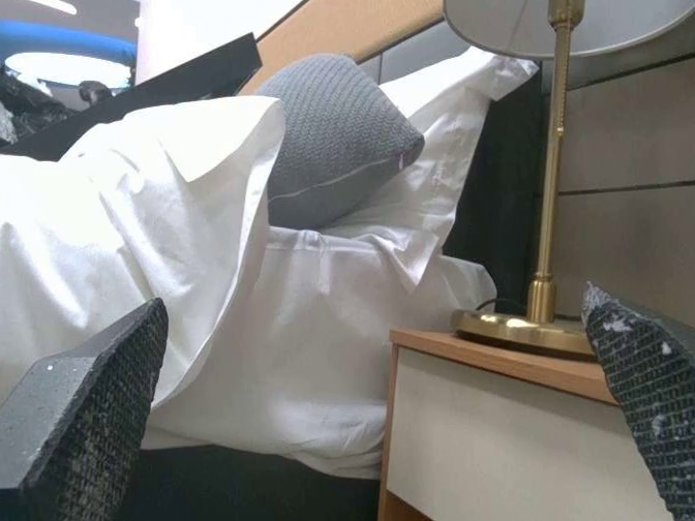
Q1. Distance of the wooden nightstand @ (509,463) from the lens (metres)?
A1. approximately 0.480 m

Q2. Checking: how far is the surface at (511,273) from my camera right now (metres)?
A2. approximately 0.809 m

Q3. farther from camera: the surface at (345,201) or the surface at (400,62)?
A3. the surface at (400,62)

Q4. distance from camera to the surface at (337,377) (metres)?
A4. approximately 0.656 m

